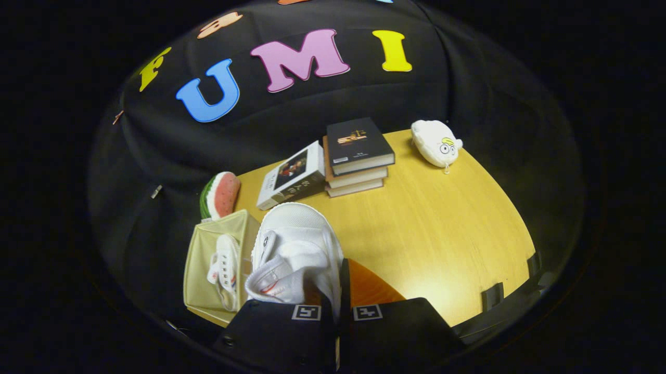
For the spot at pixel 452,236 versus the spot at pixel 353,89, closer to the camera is the spot at pixel 452,236.
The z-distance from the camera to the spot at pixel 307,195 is 55 cm.
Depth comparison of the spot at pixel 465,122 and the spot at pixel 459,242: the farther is the spot at pixel 465,122.
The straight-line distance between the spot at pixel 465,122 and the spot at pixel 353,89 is 67 cm.
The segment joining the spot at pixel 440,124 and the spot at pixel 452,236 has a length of 42 cm.
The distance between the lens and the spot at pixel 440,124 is 46 cm.
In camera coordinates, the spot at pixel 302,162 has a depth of 51 cm.
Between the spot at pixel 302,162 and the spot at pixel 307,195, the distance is 12 cm.
